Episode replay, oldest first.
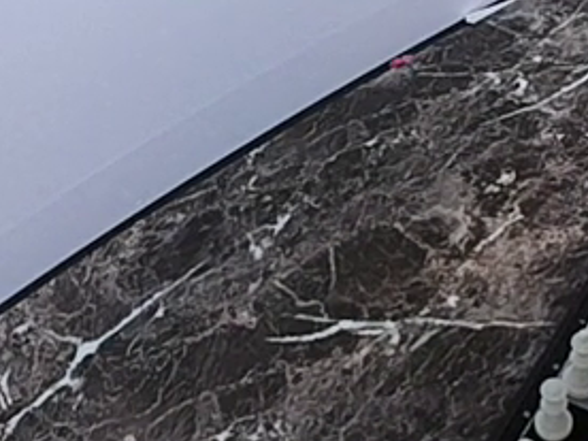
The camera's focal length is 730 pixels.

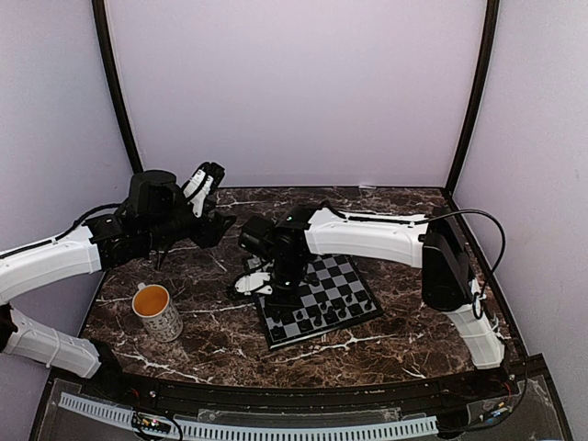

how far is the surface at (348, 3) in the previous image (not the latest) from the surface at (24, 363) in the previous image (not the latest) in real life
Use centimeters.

around 38.3 centimetres

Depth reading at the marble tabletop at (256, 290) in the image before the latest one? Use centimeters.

around 47.3 centimetres

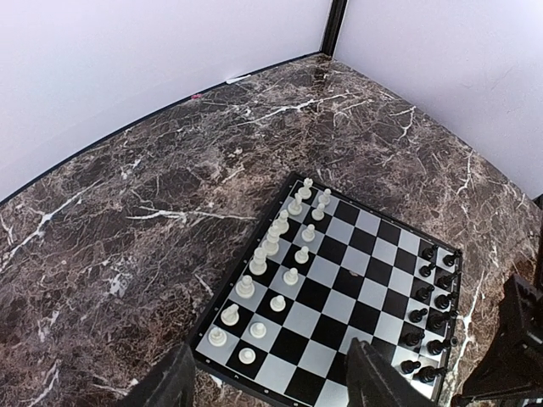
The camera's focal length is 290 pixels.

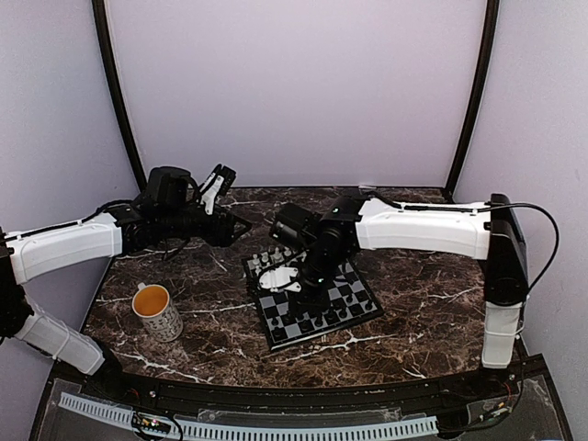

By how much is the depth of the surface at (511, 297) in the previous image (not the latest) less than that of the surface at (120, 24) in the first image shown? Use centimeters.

35.7 centimetres

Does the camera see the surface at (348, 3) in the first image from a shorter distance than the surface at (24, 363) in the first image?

no

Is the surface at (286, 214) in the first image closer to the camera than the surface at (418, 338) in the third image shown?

no

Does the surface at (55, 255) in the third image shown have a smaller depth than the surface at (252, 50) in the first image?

yes

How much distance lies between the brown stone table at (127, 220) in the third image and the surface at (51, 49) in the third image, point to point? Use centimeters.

around 27.5 centimetres

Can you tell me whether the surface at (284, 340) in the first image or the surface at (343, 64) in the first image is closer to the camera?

the surface at (284, 340) in the first image

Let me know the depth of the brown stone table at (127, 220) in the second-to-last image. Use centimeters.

around 35.0 centimetres

